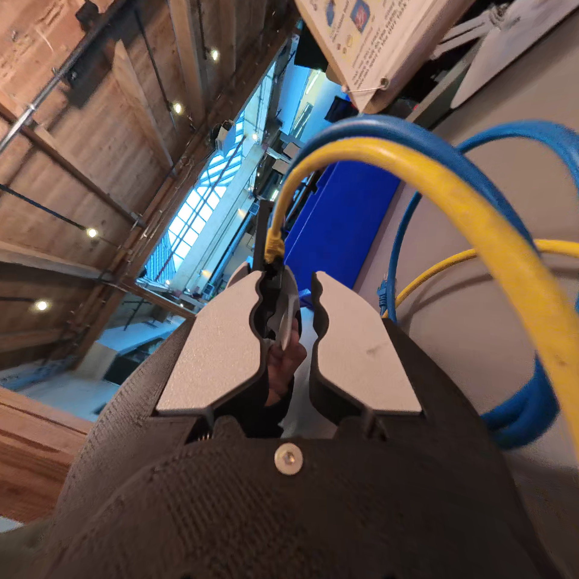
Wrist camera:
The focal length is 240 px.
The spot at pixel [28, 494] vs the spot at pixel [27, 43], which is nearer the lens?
Should be the spot at pixel [28, 494].

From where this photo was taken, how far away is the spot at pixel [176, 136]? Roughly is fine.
484 centimeters or so.

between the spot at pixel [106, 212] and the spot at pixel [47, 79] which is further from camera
The spot at pixel [106, 212] is farther.

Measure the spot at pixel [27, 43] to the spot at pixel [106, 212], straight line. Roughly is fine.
That's roughly 237 centimeters.

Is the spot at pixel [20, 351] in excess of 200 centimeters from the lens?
yes

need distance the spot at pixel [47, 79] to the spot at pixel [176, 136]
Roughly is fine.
Roughly 267 centimeters.

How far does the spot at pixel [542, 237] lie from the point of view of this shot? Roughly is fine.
About 14 centimeters.

